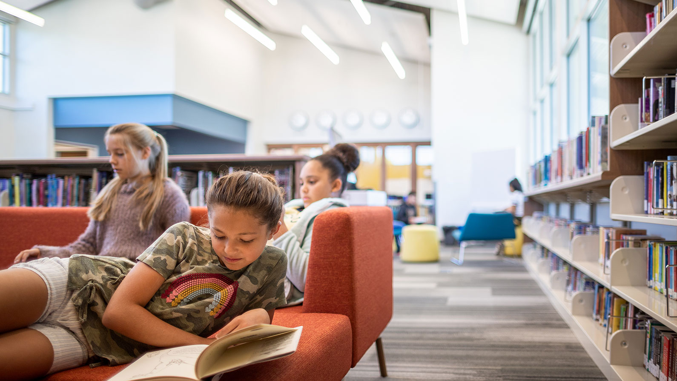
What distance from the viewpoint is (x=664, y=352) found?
1.64 m

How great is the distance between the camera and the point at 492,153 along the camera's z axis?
24.4 feet

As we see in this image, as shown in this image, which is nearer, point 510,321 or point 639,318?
point 639,318

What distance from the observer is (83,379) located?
3.23ft

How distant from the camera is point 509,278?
468 centimetres

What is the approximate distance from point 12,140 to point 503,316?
7.96m

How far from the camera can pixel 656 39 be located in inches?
63.9

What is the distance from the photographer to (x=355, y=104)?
10.6 meters

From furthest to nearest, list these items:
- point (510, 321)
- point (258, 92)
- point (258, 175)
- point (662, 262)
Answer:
point (258, 92) → point (510, 321) → point (662, 262) → point (258, 175)

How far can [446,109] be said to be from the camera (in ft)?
27.1

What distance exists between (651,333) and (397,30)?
8.21 metres

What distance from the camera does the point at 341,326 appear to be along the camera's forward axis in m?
1.37

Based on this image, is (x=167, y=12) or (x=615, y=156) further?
(x=167, y=12)

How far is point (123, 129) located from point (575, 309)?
8.45 feet

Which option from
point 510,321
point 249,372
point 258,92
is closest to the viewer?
point 249,372

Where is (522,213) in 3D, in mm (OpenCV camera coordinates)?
(2672, 331, 6824)

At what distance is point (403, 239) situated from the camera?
20.7ft

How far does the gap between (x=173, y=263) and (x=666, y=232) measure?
230 centimetres

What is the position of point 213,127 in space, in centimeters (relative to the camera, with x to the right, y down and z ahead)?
(-235, -118, 884)

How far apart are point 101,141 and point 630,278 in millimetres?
9016

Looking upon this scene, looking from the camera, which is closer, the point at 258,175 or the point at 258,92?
the point at 258,175

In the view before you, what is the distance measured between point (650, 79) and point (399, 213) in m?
6.29

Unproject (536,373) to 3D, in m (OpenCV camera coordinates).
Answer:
(0.87, 0.81, 2.07)
